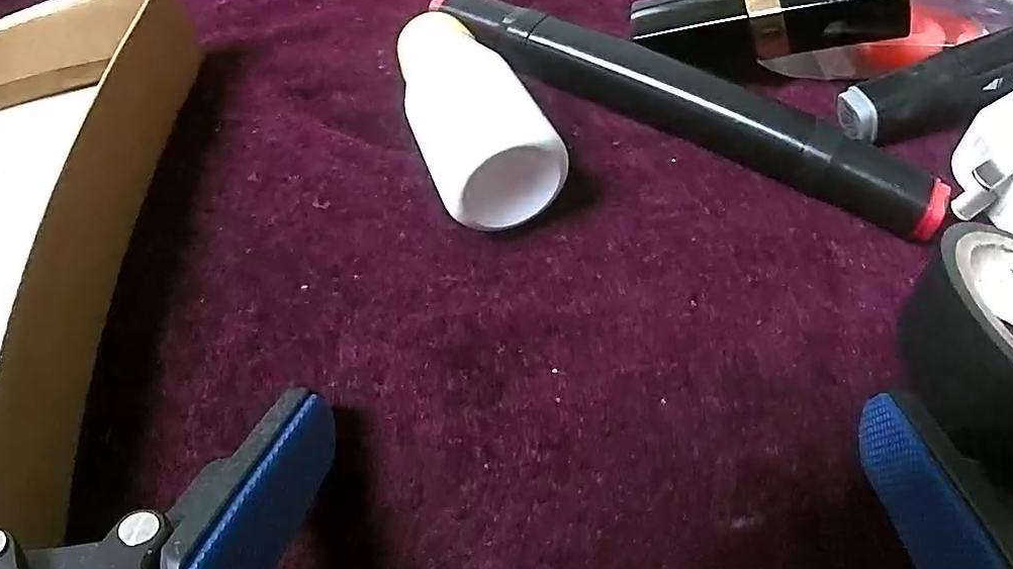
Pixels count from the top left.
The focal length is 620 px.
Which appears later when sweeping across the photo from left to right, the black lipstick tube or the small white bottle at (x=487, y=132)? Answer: The black lipstick tube
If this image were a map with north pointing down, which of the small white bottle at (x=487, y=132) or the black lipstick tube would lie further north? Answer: The small white bottle
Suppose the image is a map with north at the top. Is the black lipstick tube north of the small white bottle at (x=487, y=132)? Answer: Yes
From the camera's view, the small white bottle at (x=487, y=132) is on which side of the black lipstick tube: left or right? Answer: Left
